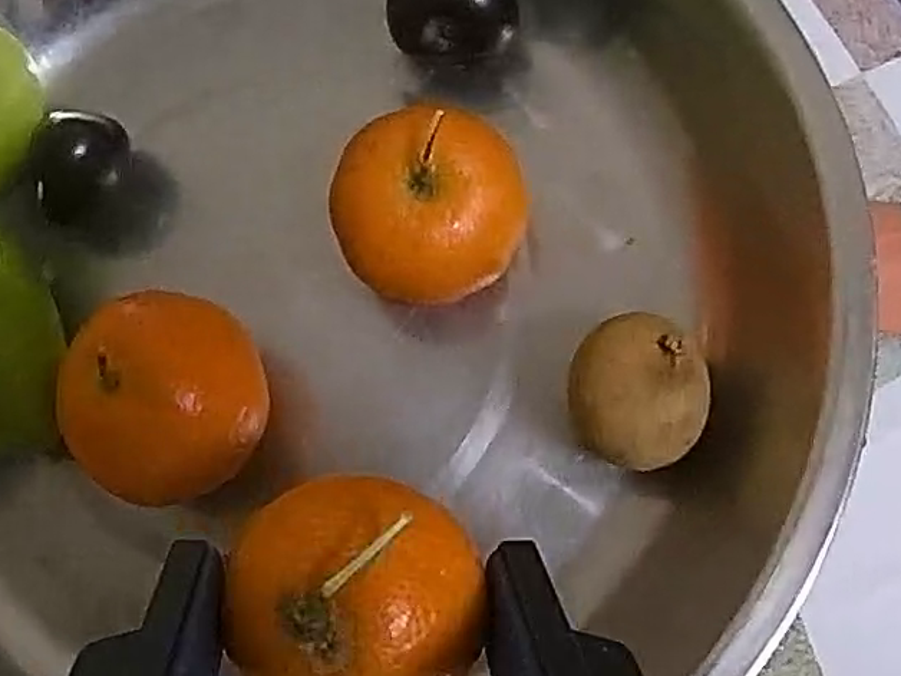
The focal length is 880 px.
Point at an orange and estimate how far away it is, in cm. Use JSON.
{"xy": [356, 603], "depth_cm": 10.3}
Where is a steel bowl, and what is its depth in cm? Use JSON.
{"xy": [807, 102], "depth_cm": 13.3}
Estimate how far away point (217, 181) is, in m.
0.196
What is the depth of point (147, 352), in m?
0.150
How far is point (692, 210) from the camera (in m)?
0.161
